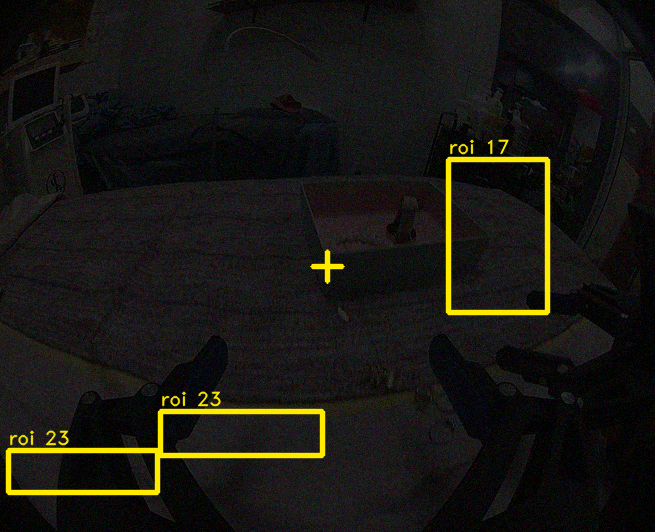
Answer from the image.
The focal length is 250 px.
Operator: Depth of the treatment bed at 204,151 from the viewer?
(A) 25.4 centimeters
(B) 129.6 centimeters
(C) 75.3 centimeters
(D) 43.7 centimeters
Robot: C
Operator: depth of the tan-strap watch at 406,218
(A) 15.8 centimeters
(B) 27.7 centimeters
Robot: B
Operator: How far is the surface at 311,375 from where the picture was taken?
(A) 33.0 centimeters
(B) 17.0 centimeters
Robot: B
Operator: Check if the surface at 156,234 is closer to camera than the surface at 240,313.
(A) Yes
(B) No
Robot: B
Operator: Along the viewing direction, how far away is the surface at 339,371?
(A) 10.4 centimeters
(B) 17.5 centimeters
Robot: B
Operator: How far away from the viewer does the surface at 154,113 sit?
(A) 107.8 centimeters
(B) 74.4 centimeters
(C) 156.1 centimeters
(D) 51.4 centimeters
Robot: A
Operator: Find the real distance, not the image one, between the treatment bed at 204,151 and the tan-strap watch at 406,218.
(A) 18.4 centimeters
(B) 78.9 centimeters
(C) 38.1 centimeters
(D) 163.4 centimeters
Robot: B
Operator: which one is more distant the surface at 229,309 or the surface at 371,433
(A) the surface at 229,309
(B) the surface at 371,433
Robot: A
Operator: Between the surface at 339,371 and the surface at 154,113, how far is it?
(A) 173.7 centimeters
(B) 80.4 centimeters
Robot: A
